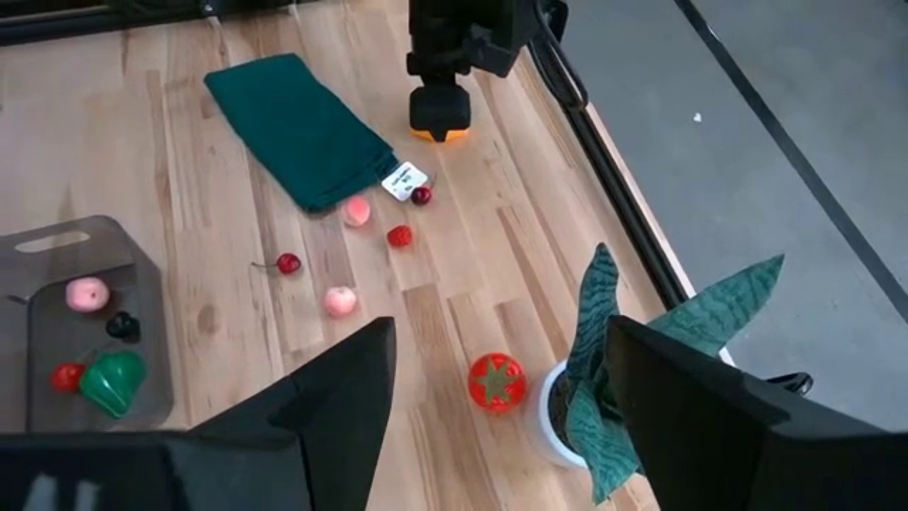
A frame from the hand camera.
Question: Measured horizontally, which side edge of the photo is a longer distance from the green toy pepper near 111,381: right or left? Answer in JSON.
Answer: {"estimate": "right"}

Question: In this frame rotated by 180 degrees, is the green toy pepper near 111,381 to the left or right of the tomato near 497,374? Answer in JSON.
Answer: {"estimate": "right"}

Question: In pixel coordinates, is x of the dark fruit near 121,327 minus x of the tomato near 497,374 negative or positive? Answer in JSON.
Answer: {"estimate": "negative"}

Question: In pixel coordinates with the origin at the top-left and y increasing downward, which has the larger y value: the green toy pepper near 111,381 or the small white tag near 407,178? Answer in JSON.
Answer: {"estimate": "the green toy pepper"}

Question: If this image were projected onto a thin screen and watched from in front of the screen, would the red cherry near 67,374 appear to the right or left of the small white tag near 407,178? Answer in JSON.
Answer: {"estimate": "left"}

